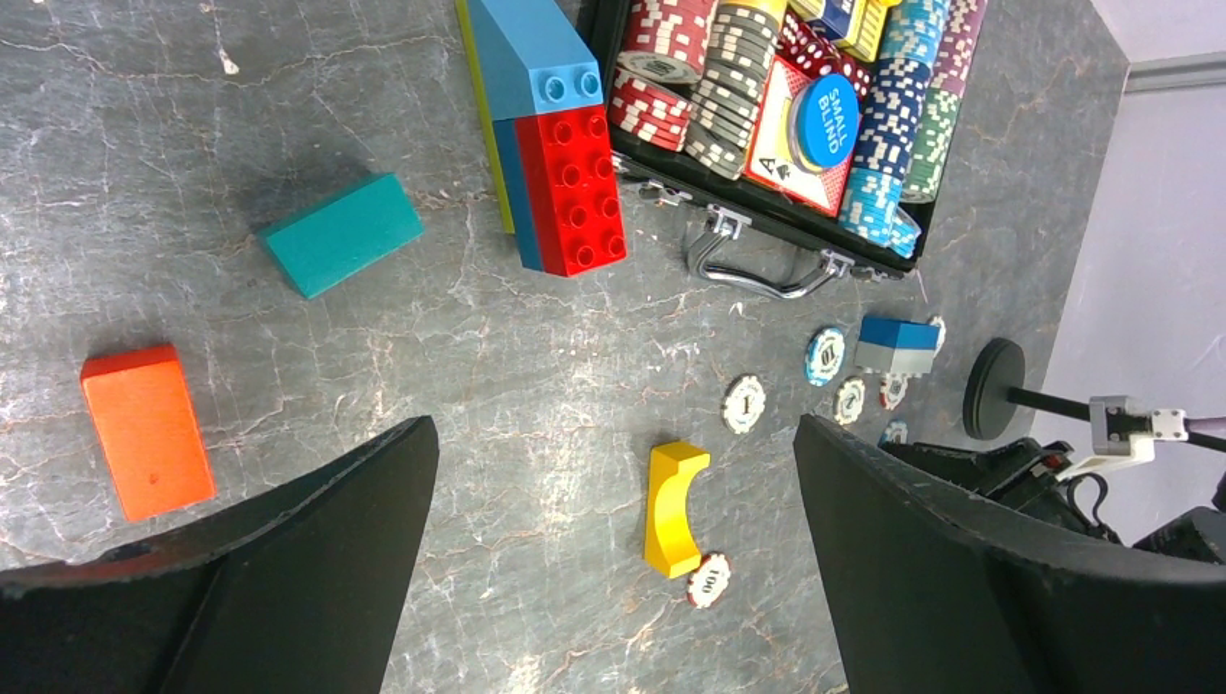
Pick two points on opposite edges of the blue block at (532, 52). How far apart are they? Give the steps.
Physical size: about 4.4 cm
Edge pixels: (479, 62), (584, 43)
Apparent size = sqrt((584 - 479)^2 + (62 - 43)^2) = 107 px
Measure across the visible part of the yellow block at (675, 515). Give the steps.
Physical size: about 8.1 cm
Edge pixels: (670, 577), (681, 443)
Apparent size = sqrt((681 - 670)^2 + (577 - 443)^2) = 134 px
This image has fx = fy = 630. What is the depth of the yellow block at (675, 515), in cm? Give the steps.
Distance = focal length * physical size / apparent size = 630 * 8.1 / 134 = 38.1 cm
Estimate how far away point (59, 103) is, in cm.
18.9
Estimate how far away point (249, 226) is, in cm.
22.5
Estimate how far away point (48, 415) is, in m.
0.202
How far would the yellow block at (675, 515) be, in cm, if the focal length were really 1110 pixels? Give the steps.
Distance = focal length * physical size / apparent size = 1110 * 8.1 / 134 = 67.1 cm
